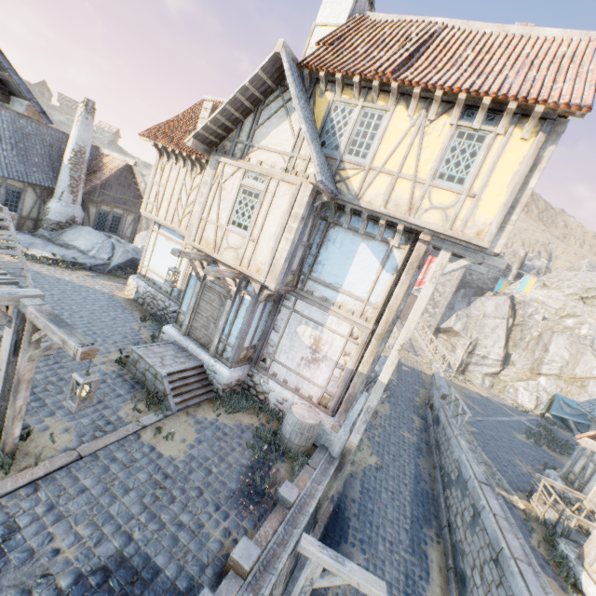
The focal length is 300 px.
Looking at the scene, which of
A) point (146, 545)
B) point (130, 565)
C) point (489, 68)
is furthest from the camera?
point (489, 68)

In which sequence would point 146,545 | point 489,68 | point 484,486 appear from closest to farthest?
point 146,545, point 489,68, point 484,486

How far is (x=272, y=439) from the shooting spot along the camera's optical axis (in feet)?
27.8

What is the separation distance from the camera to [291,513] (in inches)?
256

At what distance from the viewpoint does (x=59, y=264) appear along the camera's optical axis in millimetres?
14383

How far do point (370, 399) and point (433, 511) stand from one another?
726 cm

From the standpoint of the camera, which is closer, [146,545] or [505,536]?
[146,545]

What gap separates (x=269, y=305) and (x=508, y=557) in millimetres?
9375

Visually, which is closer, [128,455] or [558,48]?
[128,455]

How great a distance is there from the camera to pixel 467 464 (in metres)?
11.4

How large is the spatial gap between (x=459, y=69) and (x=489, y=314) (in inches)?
1497

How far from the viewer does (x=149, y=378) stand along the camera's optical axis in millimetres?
8578

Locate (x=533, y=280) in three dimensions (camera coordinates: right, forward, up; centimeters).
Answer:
(550, 697, 40)

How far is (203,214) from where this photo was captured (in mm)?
9852

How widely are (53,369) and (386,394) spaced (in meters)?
12.6

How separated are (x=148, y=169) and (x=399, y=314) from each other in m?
83.7

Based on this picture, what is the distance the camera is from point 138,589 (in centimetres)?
443

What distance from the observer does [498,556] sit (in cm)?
808

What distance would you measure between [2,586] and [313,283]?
8097 millimetres

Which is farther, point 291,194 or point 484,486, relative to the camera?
point 484,486

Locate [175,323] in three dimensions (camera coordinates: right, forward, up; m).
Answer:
(-4.41, 10.73, -0.92)

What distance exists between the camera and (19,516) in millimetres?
4703

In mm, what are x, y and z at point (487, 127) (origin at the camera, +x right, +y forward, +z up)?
(4300, 6762, 3877)
